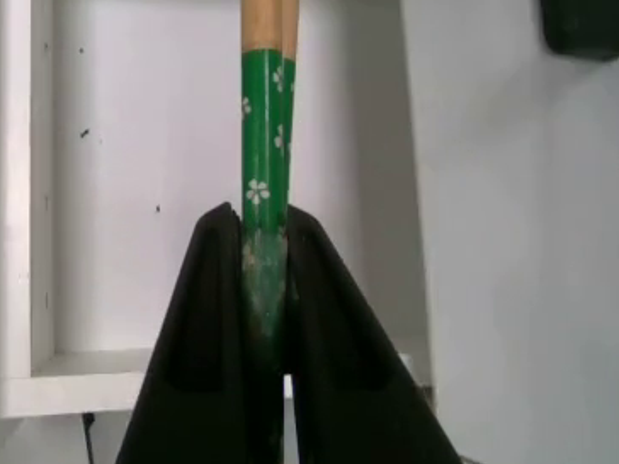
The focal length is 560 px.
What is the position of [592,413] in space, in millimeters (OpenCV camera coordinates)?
(88, 58, 191)

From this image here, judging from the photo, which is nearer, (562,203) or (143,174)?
(562,203)

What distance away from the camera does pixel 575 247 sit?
0.20 m

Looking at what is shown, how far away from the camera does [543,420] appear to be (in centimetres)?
20.9

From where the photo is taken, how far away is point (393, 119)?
0.48 meters

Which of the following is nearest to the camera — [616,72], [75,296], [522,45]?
[616,72]

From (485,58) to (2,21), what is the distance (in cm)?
21.6

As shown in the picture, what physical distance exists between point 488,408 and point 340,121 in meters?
0.28

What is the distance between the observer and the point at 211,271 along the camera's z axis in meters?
0.11

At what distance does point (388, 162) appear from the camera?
47.0 centimetres

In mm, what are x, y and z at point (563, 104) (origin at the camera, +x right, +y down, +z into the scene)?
(83, -42, 199)

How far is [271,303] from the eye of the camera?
106 millimetres

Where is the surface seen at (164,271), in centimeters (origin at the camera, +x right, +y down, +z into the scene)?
(-10.9, 2.9, 40.1)

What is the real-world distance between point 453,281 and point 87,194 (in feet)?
0.88

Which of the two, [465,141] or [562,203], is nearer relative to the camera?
[562,203]

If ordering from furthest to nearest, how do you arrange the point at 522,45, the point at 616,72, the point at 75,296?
the point at 75,296
the point at 522,45
the point at 616,72

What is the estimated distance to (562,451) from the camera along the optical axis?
0.663ft

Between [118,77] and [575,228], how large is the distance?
1.095 ft

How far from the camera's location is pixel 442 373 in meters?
0.26

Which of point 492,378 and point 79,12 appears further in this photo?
point 79,12

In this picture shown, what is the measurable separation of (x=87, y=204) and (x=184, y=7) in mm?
174

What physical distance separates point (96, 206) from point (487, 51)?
0.919ft

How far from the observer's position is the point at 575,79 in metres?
0.19
